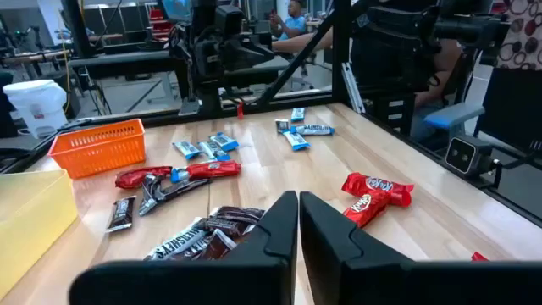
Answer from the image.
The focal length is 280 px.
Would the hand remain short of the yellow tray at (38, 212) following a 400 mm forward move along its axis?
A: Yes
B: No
B
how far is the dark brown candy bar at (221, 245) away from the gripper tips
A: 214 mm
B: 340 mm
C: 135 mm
A
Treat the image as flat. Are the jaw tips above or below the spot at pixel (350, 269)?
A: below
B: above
B
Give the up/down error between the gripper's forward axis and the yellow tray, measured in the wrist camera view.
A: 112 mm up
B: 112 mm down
B
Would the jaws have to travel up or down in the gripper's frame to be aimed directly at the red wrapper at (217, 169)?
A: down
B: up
A
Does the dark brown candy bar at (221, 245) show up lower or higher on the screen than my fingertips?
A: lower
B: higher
A
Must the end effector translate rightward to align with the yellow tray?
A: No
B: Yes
A
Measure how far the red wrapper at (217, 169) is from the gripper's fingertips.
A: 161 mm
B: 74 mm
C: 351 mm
C
